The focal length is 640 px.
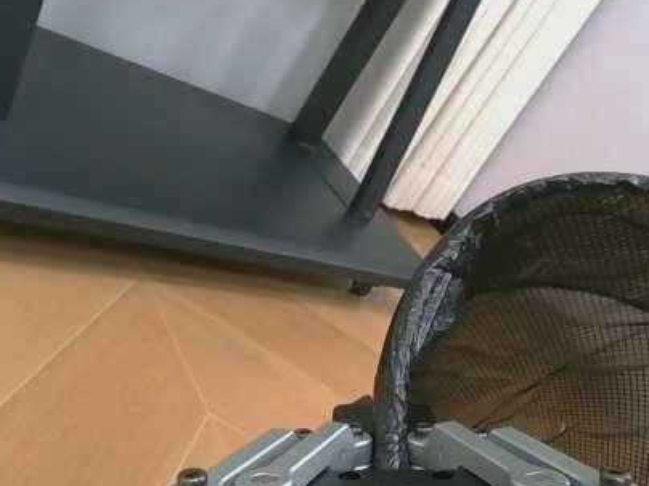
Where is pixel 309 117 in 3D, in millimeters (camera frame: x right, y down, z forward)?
(-25, -210, 1075)

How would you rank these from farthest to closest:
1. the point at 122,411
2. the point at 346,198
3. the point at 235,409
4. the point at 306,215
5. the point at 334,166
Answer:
the point at 334,166 → the point at 346,198 → the point at 306,215 → the point at 235,409 → the point at 122,411

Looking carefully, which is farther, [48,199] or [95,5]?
[95,5]

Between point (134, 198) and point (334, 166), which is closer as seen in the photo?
point (134, 198)

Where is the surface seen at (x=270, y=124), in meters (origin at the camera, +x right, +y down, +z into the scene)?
(-0.090, -0.201, 1.085)

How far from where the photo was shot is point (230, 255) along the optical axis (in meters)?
0.708

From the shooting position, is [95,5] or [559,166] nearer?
[95,5]

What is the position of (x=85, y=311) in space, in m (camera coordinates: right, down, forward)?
(-0.226, 0.066, 0.605)

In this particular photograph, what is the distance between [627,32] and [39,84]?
103.3 centimetres

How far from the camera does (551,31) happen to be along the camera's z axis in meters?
1.192

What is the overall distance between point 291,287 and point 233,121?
0.304 meters

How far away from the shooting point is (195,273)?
761 mm

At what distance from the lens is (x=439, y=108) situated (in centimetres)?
118.0

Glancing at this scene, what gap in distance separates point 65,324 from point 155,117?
1.173ft

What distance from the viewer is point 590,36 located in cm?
124.0

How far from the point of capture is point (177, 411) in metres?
0.566

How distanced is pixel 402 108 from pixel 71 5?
486 mm

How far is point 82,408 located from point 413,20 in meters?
0.818

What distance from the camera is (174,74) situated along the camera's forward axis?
3.455ft

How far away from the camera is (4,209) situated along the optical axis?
21.50 inches

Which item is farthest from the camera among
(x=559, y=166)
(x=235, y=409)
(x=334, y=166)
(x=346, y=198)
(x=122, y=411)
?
(x=559, y=166)

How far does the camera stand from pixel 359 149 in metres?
1.148

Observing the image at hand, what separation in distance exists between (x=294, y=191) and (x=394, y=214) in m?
0.463
